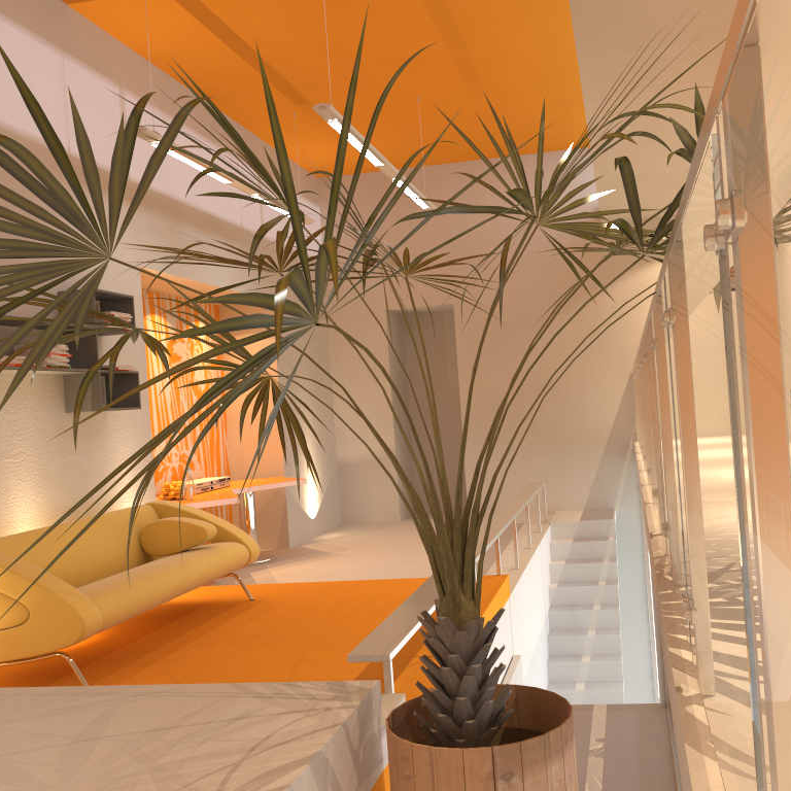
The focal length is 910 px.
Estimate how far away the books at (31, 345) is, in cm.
545.8
